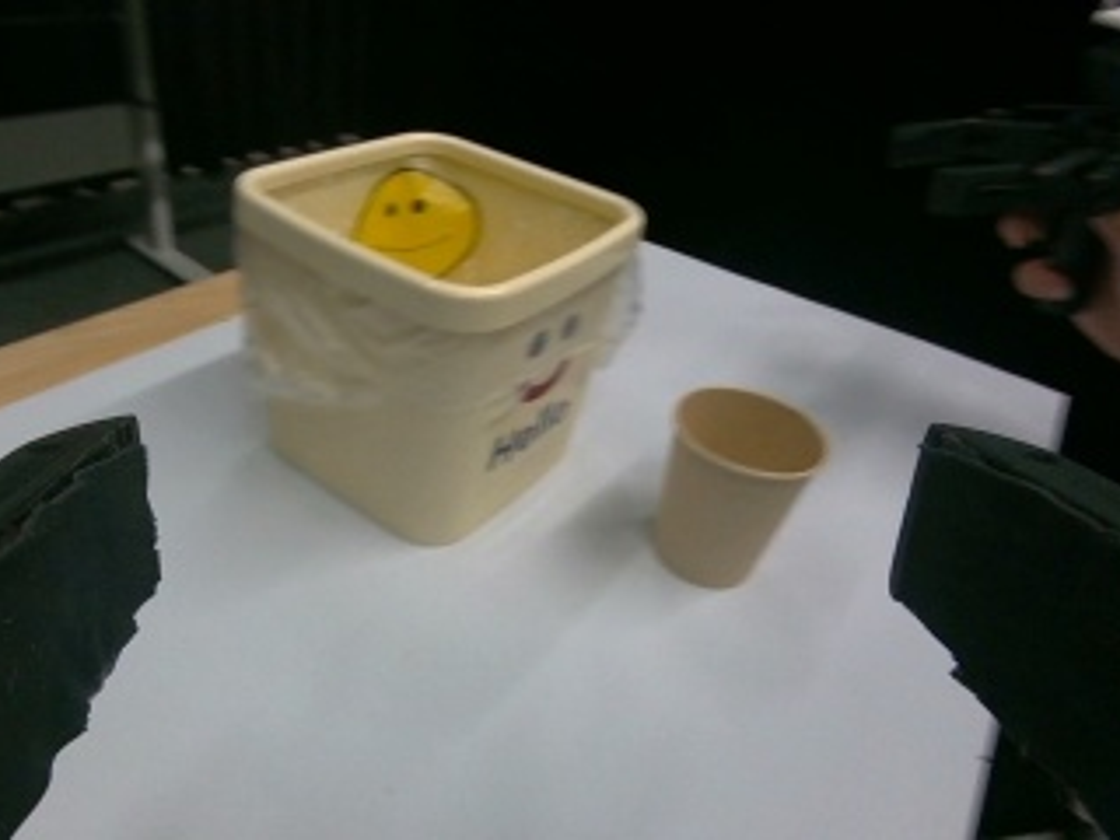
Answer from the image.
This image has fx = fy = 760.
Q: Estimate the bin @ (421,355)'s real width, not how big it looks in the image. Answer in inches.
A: 7.5 inches
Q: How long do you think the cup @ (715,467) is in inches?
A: 4.0 inches
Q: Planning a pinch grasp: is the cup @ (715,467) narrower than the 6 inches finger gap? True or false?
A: true
